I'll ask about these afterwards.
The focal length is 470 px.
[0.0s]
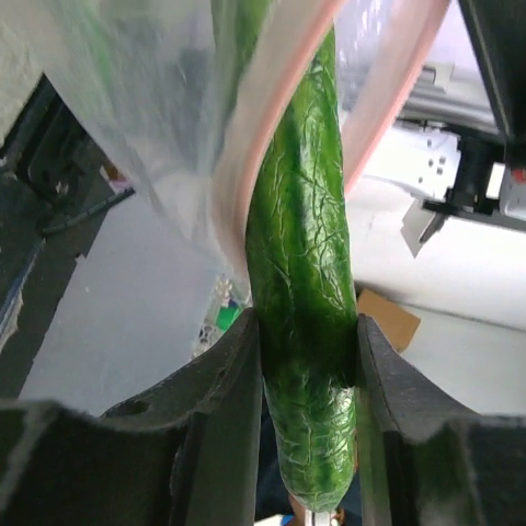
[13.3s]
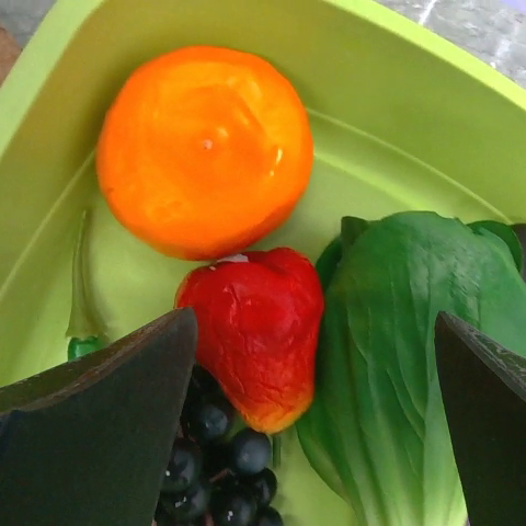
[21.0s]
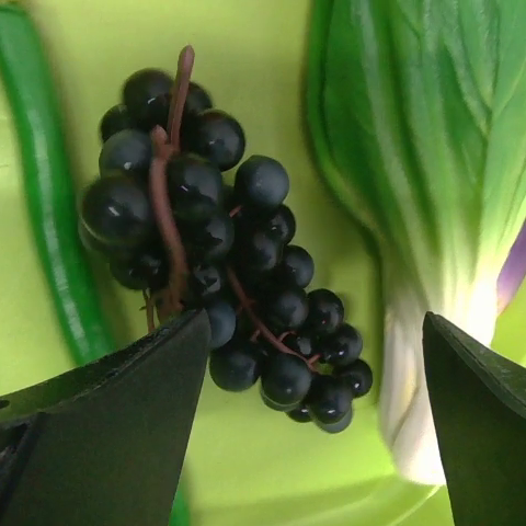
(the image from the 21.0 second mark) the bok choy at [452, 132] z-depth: 147mm
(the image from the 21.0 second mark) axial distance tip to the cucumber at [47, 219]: 16mm
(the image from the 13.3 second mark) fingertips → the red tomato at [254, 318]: 32mm
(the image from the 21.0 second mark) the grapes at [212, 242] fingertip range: 41mm
